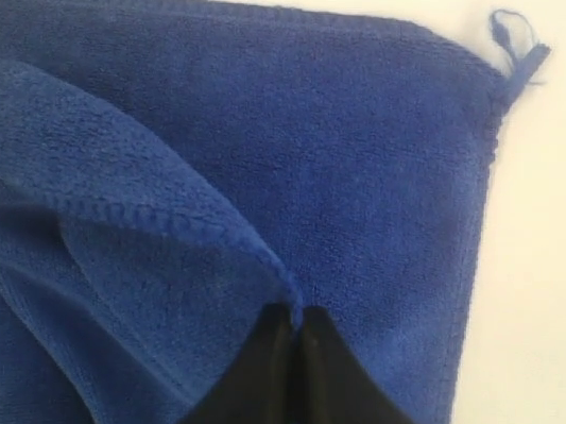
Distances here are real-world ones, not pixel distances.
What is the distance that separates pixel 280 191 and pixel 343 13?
6.7 centimetres

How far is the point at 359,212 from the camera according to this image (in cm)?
18.4

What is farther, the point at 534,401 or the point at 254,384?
the point at 534,401

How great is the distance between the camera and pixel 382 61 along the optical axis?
7.19 inches

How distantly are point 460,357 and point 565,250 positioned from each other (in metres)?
0.05

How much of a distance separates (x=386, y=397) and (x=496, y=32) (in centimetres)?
14.4

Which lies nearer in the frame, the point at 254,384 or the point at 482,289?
the point at 254,384

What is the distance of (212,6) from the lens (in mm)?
191

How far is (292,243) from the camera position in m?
0.19

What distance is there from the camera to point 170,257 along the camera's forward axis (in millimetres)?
158

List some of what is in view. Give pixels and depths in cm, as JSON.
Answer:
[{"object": "tiny blue loop tag", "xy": [516, 40], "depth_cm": 17.7}]

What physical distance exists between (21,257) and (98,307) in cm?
3.0

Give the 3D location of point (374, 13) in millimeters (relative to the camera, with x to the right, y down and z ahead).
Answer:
(32, -70, 185)

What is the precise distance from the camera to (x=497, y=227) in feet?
0.59

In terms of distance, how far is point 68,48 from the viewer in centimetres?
19.8

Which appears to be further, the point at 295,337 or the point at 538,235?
the point at 538,235

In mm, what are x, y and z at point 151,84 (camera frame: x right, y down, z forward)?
(-48, -47, 193)

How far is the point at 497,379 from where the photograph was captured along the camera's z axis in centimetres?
18.1
